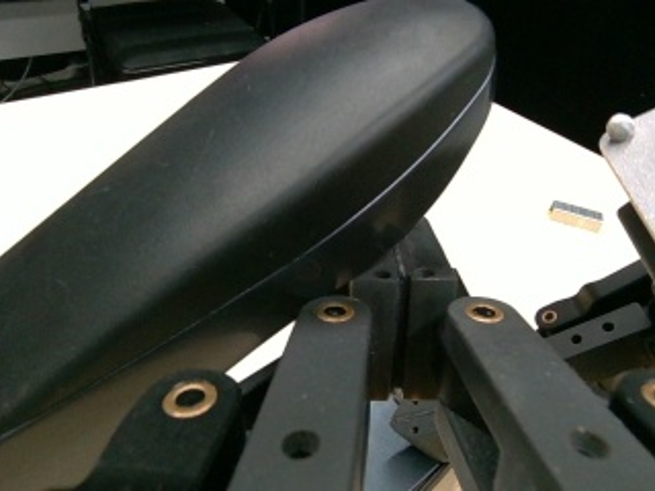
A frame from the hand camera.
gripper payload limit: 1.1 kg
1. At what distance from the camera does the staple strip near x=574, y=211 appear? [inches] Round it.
12
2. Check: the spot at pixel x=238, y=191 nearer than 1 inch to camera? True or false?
False
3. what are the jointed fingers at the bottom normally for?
gripping and holding objects
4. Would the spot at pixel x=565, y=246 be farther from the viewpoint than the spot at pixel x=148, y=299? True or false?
True
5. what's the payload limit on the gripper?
The gripper's payload limit is 1.1 kg.
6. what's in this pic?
A close-up from a robot gripper shows its dark jointed fingers in front of a long, smooth black plastic object, with a white table behind.
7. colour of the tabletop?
white
